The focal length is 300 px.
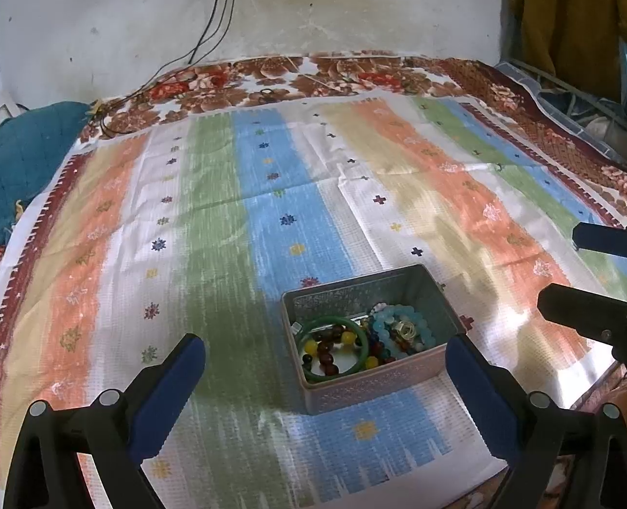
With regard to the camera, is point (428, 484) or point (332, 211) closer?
point (428, 484)

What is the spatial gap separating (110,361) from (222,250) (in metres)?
0.199

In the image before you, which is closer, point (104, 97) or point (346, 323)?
point (346, 323)

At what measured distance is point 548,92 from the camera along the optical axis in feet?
2.629

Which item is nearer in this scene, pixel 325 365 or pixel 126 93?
pixel 325 365

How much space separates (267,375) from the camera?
257 millimetres

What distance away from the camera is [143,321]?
28.9 cm

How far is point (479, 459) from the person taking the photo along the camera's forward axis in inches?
7.02

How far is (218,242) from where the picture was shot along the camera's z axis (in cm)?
38.2

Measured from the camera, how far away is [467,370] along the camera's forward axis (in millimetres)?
86

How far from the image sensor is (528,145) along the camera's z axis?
657 mm

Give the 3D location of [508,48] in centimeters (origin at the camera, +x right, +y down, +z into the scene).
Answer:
(88.4, -95.4, 90.0)

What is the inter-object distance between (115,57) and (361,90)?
2.764ft

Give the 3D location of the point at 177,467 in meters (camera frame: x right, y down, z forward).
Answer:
(-0.116, 0.179, 0.184)

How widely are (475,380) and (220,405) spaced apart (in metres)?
0.222

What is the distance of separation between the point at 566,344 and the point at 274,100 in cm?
83.3

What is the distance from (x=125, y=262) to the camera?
1.151ft

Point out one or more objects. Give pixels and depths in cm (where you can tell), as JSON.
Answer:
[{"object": "silver metal box", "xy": [371, 379], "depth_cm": 20.5}, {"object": "green bangle", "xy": [308, 340]}, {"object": "pale blue bead bracelet", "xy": [393, 328]}, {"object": "striped cloth", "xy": [271, 206], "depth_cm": 43.1}, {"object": "floral bedspread", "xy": [320, 75], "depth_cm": 82.4}]
